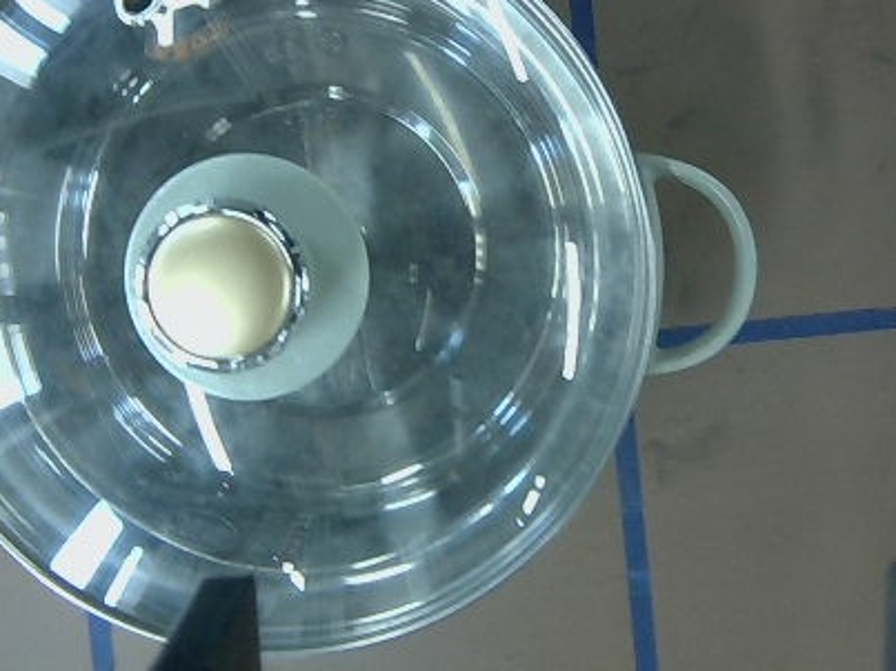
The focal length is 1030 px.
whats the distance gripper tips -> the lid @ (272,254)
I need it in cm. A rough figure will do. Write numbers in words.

Thirteen centimetres.

